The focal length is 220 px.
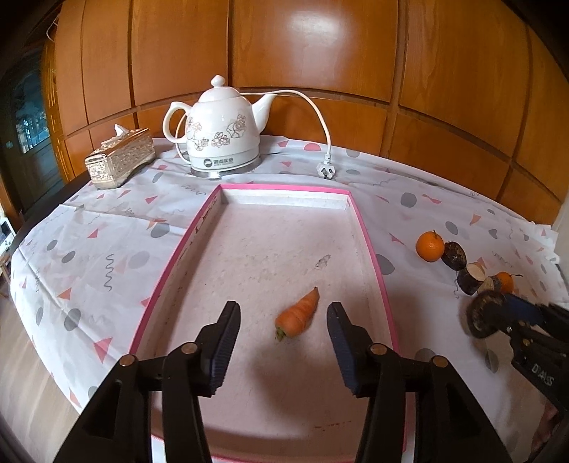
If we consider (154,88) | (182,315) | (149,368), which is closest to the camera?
(149,368)

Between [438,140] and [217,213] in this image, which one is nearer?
[217,213]

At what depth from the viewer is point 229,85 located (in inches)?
16.38

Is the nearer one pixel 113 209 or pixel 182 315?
pixel 182 315

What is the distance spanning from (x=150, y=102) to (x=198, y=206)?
50.6cm

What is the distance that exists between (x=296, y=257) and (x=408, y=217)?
0.210m

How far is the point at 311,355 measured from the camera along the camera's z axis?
0.151 meters

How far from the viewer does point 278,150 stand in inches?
17.86

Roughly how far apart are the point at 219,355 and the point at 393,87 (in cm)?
52.9

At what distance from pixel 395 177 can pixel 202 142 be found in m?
0.387

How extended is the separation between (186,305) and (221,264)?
0.189 ft

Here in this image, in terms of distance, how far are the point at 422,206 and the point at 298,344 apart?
321 millimetres

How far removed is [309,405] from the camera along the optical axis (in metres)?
0.122

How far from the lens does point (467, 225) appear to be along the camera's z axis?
304 mm

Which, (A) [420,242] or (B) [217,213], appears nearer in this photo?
(A) [420,242]

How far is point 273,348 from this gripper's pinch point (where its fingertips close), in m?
0.049

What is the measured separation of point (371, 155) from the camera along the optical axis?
417mm

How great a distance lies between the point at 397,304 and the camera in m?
0.187

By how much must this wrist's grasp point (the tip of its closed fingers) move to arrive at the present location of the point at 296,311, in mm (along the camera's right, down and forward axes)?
(11, 14, 34)

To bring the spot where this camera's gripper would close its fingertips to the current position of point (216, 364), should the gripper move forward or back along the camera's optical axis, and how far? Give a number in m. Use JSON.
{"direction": "back", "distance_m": 0.059}

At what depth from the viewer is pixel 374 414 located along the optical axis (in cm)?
4.5

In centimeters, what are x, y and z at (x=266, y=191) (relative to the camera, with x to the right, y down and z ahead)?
(-2.1, -7.8, 29.2)

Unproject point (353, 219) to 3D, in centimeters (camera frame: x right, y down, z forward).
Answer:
(8.7, -3.5, 25.7)

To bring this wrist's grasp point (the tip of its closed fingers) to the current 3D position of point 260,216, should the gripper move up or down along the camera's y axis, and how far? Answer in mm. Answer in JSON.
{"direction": "up", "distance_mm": 76}

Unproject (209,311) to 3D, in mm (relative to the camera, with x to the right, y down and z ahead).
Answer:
(-63, 55, 177)

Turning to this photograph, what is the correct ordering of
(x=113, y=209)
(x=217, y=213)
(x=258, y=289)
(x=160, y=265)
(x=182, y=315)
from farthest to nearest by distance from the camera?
(x=113, y=209) → (x=217, y=213) → (x=160, y=265) → (x=258, y=289) → (x=182, y=315)

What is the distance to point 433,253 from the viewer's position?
0.224 meters
